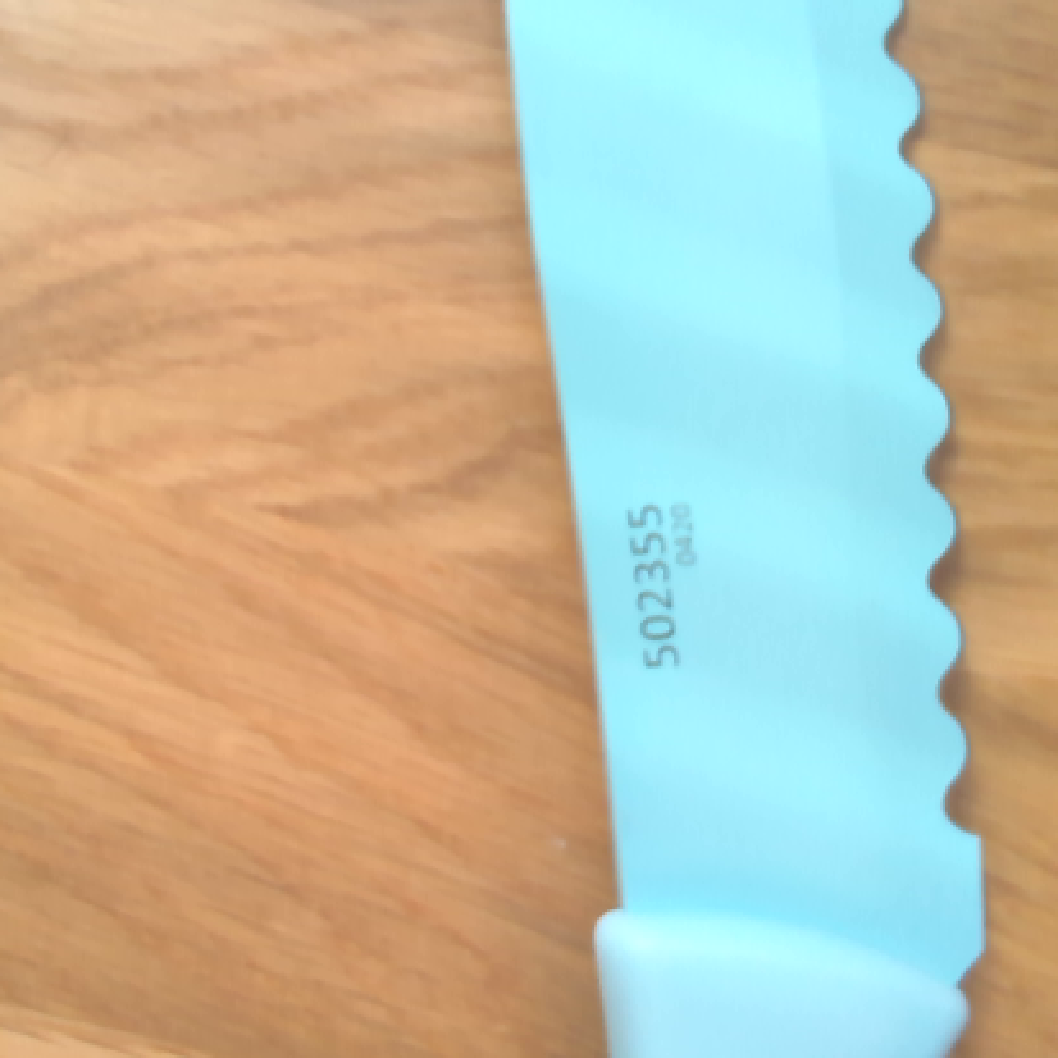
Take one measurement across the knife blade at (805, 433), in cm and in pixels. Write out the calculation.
Physical span ≈ 3.6 cm
Opposite edges: (570, 457), (948, 420)
Apparent span = √((948 − 570)² + (457 − 420)²) = 380 px
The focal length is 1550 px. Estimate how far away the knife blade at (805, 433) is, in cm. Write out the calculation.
Distance = focal length × physical span ÷ apparent span = 1550 × 3.6 ÷ 380 = 14.7 cm
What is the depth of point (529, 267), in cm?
15.3
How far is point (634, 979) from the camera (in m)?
0.139
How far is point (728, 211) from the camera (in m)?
0.147
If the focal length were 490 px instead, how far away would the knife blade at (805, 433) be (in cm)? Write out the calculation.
Distance = focal length × physical span ÷ apparent span = 490 × 3.6 ÷ 380 = 4.6 cm
